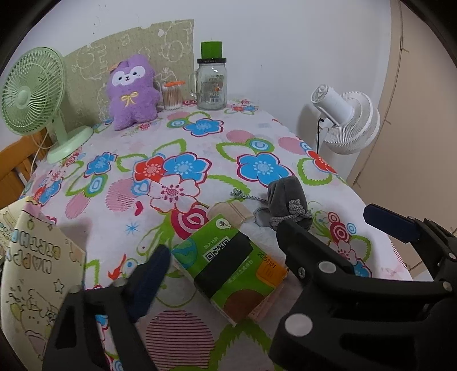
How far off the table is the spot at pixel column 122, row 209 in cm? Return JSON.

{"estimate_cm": 0}

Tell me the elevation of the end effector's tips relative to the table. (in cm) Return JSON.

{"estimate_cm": 3}

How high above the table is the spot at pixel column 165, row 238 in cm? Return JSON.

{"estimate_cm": 0}

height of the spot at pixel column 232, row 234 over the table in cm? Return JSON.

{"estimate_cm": 4}

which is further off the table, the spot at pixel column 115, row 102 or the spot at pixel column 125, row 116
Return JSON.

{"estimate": "spot at pixel column 115, row 102"}

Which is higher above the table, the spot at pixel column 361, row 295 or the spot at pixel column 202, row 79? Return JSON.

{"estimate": "spot at pixel column 361, row 295"}

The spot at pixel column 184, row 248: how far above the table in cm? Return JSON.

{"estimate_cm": 3}

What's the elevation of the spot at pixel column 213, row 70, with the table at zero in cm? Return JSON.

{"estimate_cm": 11}

